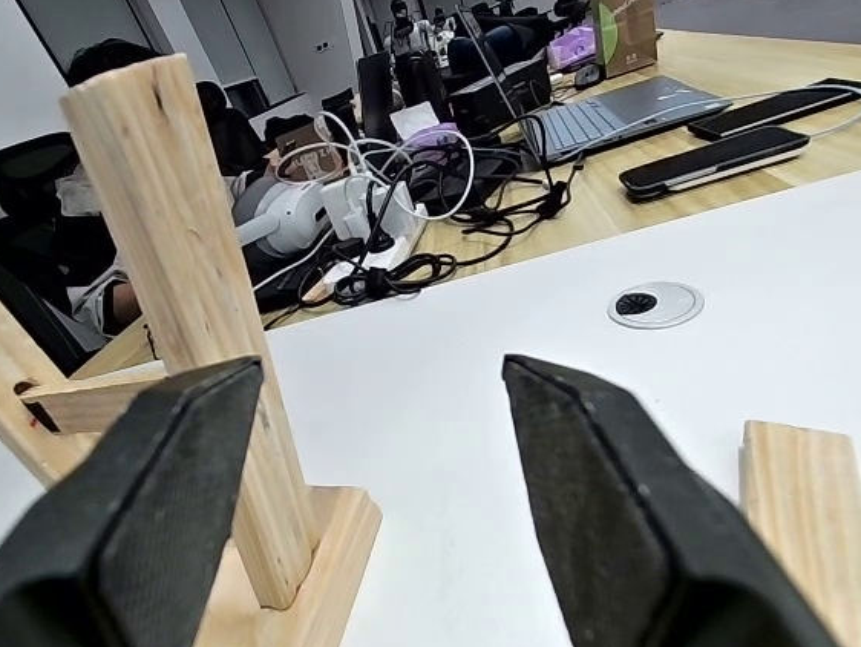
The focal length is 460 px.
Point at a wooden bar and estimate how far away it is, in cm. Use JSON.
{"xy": [135, 120], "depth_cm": 12.1}
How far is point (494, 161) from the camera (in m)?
0.750
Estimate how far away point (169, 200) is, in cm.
13.2
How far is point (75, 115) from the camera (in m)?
0.118
